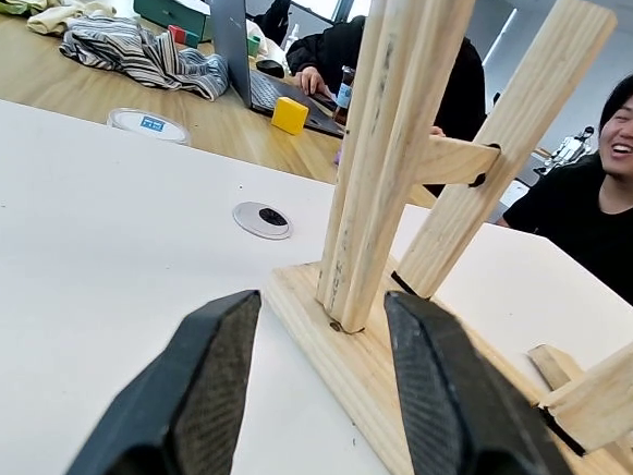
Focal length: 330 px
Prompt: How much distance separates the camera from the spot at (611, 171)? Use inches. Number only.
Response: 33.6

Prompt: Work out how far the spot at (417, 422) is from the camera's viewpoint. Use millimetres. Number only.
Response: 68

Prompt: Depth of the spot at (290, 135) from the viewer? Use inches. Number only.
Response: 26.3

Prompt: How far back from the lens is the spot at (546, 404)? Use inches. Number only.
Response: 8.2

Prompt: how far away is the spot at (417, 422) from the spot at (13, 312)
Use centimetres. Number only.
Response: 19.8

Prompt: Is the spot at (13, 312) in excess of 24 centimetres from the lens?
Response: no

